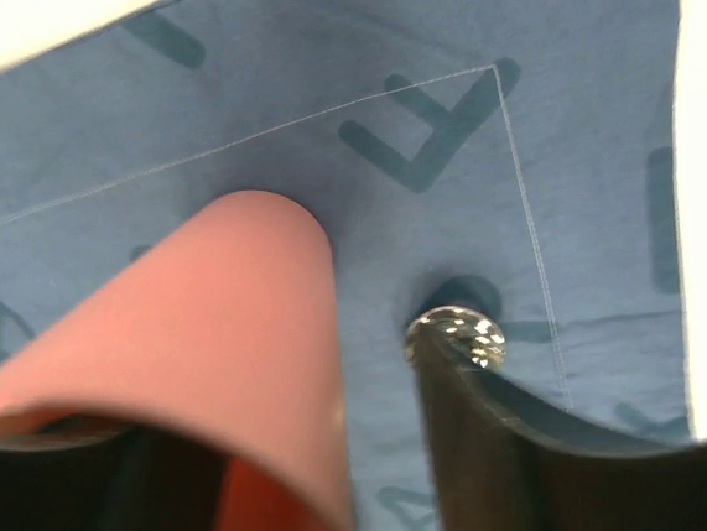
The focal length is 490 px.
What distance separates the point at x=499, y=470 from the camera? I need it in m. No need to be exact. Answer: Roughly 0.08 m.
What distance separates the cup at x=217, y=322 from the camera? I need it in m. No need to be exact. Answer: Roughly 0.10 m.
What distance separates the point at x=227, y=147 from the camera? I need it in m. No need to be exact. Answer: Roughly 0.18 m.
